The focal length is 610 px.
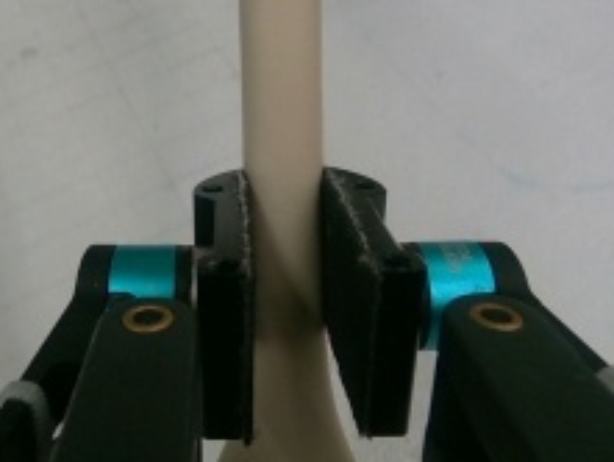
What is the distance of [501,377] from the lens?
0.203 ft

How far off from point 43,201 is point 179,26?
107mm

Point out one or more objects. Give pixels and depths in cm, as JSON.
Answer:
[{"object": "handle", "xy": [281, 76], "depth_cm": 9.2}]

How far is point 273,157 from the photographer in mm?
95

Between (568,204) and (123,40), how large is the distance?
19.6cm

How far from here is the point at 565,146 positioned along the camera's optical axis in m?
0.234

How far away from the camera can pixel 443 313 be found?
72 mm

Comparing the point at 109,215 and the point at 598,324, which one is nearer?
the point at 598,324

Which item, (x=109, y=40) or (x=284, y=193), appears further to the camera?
(x=109, y=40)

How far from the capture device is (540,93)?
247 mm

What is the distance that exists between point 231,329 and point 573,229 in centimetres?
17.1

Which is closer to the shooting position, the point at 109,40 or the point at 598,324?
the point at 598,324

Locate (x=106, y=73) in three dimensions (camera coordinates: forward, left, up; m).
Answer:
(0.257, 0.089, 0.070)

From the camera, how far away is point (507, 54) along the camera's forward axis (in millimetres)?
259

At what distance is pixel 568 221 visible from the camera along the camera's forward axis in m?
0.217

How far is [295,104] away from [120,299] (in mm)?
40

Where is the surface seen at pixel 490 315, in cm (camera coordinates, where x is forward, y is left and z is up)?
(7.3, -2.0, -0.9)

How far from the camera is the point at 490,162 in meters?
0.230
